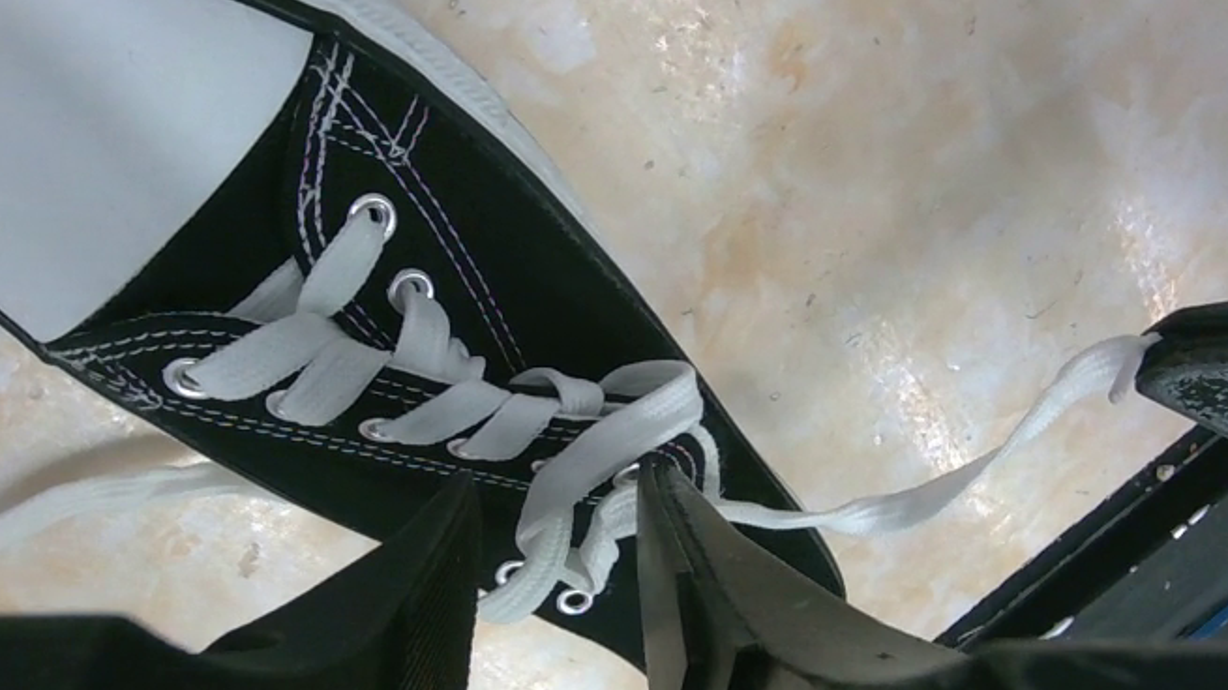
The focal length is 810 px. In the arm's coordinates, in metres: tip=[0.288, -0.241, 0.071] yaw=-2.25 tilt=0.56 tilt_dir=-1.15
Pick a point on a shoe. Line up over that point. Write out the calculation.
Shoe: at (188, 156)
Where the gripper would land: (567, 486)
Offset right in the picture ≈ -0.057 m
Offset up in the picture ≈ 0.059 m
Picture right, in the arm's axes = (cos(yaw), sin(yaw)) = (cos(-2.25), sin(-2.25)) = (-0.628, -0.778)
Picture up, in the arm's axes = (-sin(yaw), cos(yaw)) = (0.778, -0.628)
Move = offset right · picture right + offset up · picture up = -0.057 · (-0.628, -0.778) + 0.059 · (0.778, -0.628) = (0.082, 0.007) m
Goal = tip + move = (0.288, -0.241) + (0.082, 0.007) = (0.370, -0.234) m
Distance to move = √(0.082² + 0.007²) = 0.082 m
Already lined up (within 0.02 m)? 0.082 ≥ 0.02, so no
